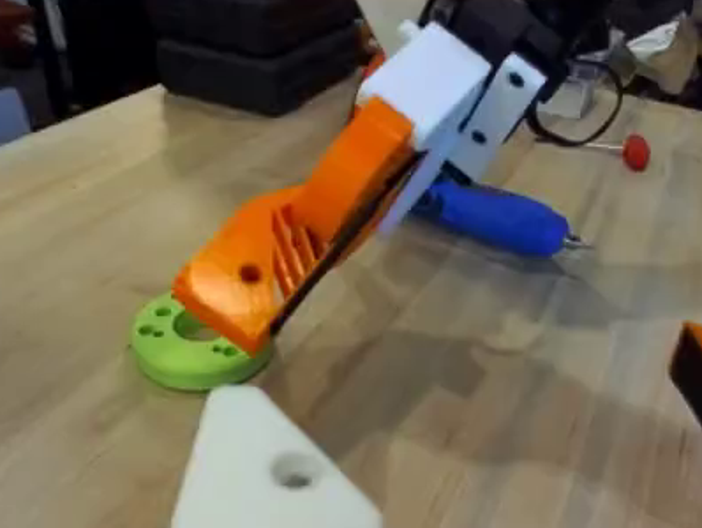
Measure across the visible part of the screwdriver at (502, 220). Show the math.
True span ≈ 4.6 cm
Edge pixels: (494, 246), (511, 193)
Apparent span = √((511 − 494)² + (246 − 193)²) = 56 px
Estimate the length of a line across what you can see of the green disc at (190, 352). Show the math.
True span ≈ 8.0 cm
Edge pixels: (134, 324), (244, 380)
Apparent span = √((244 − 134)² + (380 − 324)²) = 123 px
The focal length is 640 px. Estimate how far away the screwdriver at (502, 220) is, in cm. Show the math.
Distance = focal length × true span ÷ apparent span = 640 × 4.6 ÷ 56 = 52.6 cm
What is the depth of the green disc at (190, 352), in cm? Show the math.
Distance = focal length × true span ÷ apparent span = 640 × 8.0 ÷ 123 = 41.6 cm
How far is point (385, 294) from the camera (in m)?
0.484
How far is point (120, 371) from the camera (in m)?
0.399
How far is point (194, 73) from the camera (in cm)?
74.3
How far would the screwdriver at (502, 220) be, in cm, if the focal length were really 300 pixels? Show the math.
Distance = focal length × true span ÷ apparent span = 300 × 4.6 ÷ 56 = 24.6 cm
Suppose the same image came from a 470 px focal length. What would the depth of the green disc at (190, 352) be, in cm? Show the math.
Distance = focal length × true span ÷ apparent span = 470 × 8.0 ÷ 123 = 30.6 cm
